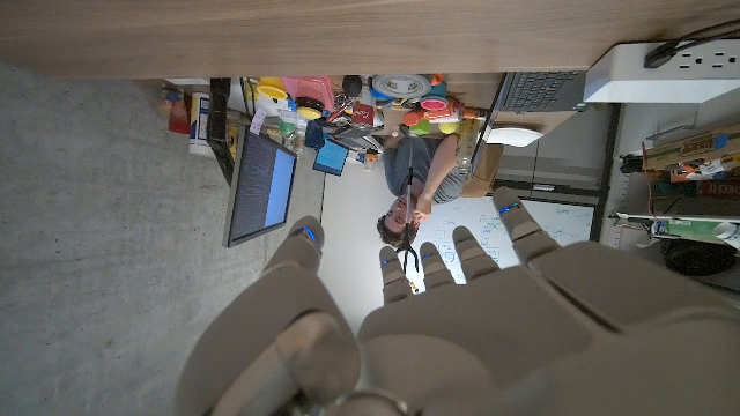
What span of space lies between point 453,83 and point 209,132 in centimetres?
65.1

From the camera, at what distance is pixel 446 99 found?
667mm

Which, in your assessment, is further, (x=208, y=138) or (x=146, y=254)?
(x=146, y=254)

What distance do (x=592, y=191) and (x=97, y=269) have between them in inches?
100.39

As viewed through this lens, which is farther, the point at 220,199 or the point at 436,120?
the point at 220,199

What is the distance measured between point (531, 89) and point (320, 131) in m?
0.852

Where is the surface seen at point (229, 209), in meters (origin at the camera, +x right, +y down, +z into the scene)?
(-0.456, -0.033, 0.825)

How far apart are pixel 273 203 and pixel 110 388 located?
2.872 feet

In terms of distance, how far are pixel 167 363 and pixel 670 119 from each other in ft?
8.916

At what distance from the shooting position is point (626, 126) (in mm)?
1680

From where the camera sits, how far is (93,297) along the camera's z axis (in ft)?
2.911

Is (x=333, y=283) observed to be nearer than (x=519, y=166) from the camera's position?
No

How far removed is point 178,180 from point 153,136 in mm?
184

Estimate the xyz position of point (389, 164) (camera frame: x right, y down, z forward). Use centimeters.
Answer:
(10.3, -30.0, 148.7)

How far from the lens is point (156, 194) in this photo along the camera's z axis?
3.425 ft

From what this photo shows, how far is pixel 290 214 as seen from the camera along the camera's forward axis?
2010 mm

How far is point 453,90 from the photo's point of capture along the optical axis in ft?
2.313

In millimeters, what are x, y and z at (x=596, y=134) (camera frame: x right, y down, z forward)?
(1626, -574, 1854)

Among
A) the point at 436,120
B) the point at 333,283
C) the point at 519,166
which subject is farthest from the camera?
the point at 333,283

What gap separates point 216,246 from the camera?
1363mm

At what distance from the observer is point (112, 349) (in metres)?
0.962

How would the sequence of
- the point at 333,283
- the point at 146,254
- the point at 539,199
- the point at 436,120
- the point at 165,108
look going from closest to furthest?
1. the point at 436,120
2. the point at 165,108
3. the point at 146,254
4. the point at 539,199
5. the point at 333,283

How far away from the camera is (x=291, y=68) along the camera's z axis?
1.653ft
